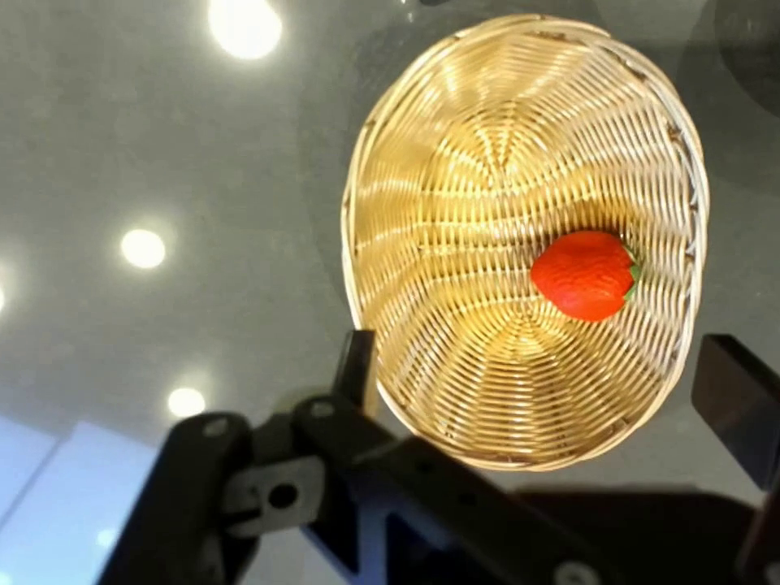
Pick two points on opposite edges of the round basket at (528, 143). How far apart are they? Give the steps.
Real span ≈ 15.9 cm
Edges: (342, 231), (704, 254)
Span in pixels = √((704 - 342)² + (254 - 231)²) = 363 px
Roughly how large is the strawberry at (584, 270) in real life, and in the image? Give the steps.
Real span ≈ 4.5 cm
Edges: (554, 241), (622, 306)
Span in pixels = √((622 - 554)² + (306 - 241)²) = 94 px
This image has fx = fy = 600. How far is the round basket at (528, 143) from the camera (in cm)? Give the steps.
Distance from the camera = focal length × real span / span in pixels = 600 × 15.9 / 363 = 26.3 cm
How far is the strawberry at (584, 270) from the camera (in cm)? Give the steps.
Distance from the camera = focal length × real span / span in pixels = 600 × 4.5 / 94 = 28.7 cm
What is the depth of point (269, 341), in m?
0.35
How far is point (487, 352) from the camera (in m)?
0.35
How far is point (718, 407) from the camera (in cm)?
14.9
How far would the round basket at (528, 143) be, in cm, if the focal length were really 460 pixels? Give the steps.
Distance from the camera = focal length × real span / span in pixels = 460 × 15.9 / 363 = 20.1 cm
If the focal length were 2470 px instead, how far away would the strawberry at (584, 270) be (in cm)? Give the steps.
Distance from the camera = focal length × real span / span in pixels = 2470 × 4.5 / 94 = 118.2 cm
